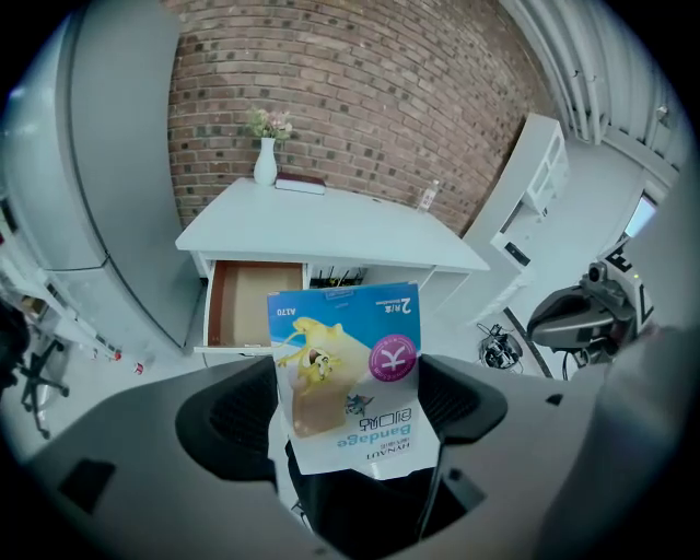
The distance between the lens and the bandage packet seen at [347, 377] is 0.071 metres.
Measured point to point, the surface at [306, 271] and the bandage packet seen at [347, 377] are 0.494 metres apart.
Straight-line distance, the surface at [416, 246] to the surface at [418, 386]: 0.645 metres.
